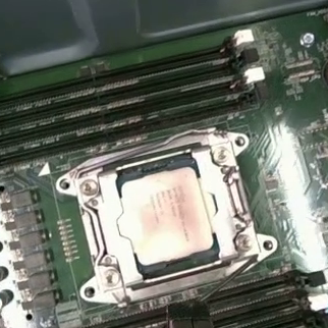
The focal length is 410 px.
Input: Find the depth of pixel x=80, y=142.
[A] 0.210 metres
[B] 0.060 metres
[C] 0.112 metres
Output: A
Input: Taking depth into account, what's the distance between the grey cpu cover @ x=108, y=225 and pixel x=274, y=44?
[A] 0.071 metres
[B] 0.133 metres
Output: B
Input: Find the depth of the grey cpu cover @ x=108, y=225.
[A] 0.202 metres
[B] 0.113 metres
Output: A
Input: What depth does the camera see pixel x=274, y=44 at?
[A] 1.995 metres
[B] 0.462 metres
[C] 0.222 metres
[D] 0.960 metres
Output: C
Input: So how far away from us is pixel x=200, y=28 in this picture?
[A] 0.149 metres
[B] 0.215 metres
[C] 0.104 metres
[D] 0.310 metres
Output: B
